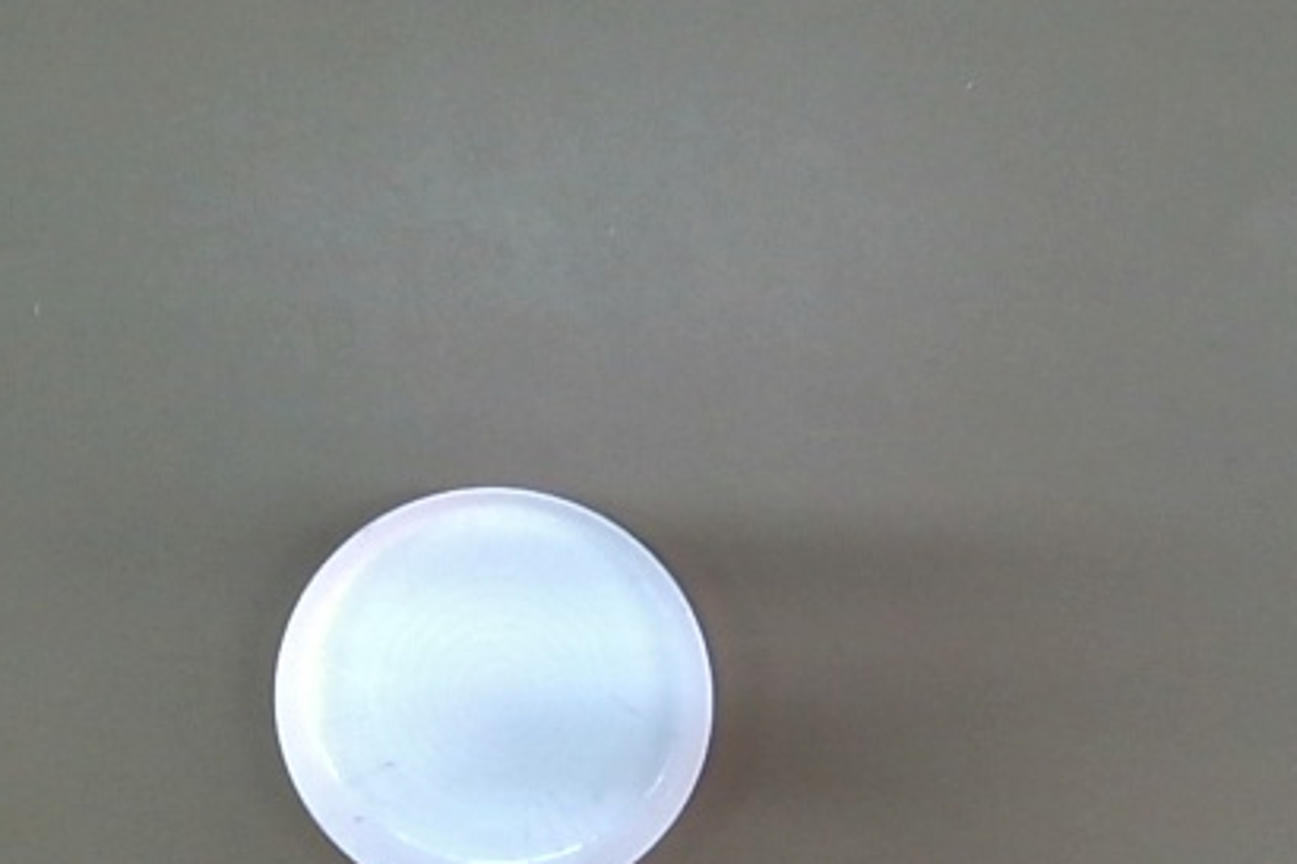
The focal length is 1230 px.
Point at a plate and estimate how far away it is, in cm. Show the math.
Location: (498, 663)
Edges: (342, 546), (646, 851)
Size in pixels = √((646 − 342)² + (851 − 546)²) = 431 px
Actual size ≈ 18.5 cm
Distance from the camera = focal length × actual size / size in pixels = 1230 × 18.5 / 431 = 52.8 cm
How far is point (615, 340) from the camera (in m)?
0.511
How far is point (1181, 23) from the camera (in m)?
0.498
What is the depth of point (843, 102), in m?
0.499
